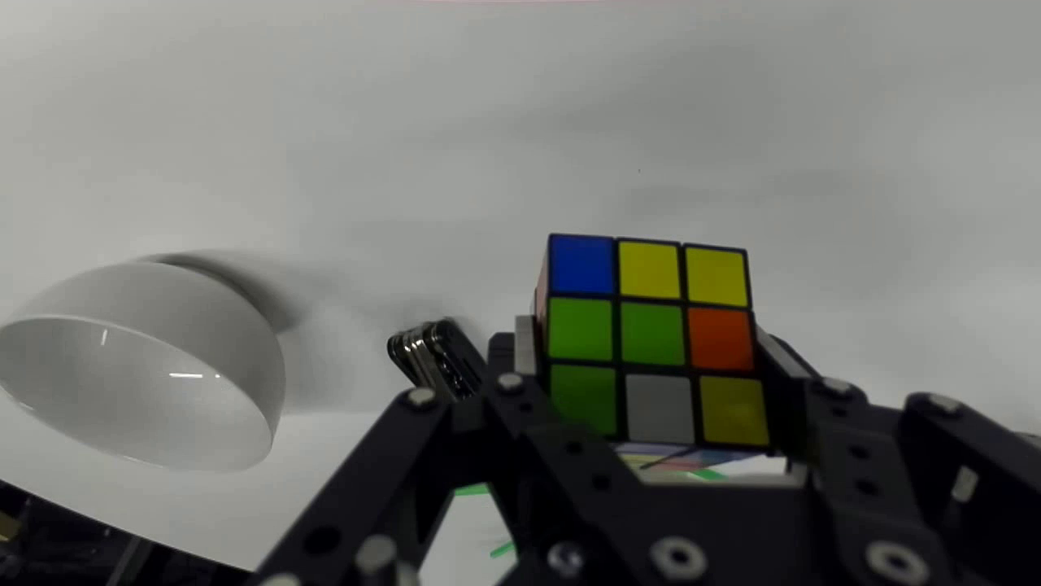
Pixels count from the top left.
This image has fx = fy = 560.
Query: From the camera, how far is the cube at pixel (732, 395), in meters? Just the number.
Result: 0.142
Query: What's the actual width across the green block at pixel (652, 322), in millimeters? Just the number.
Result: 17
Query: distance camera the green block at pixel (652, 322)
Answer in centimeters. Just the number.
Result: 14.9
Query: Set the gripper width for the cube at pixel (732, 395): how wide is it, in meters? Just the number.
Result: 0.017
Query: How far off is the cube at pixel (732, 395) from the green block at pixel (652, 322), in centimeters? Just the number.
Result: 2.7
